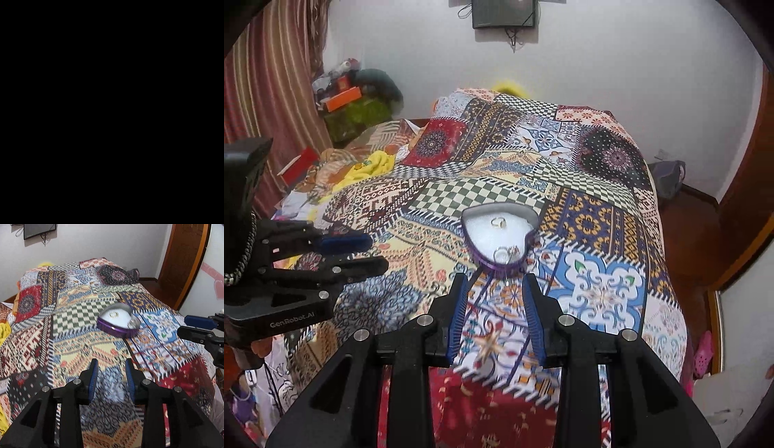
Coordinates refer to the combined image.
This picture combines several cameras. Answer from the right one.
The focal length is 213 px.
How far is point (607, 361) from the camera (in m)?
0.06
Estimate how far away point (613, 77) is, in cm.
94.1
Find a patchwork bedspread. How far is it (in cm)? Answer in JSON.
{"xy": [585, 221], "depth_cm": 31.0}
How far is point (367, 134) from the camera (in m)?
1.01
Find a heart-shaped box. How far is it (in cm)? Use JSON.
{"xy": [499, 266], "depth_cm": 22.6}
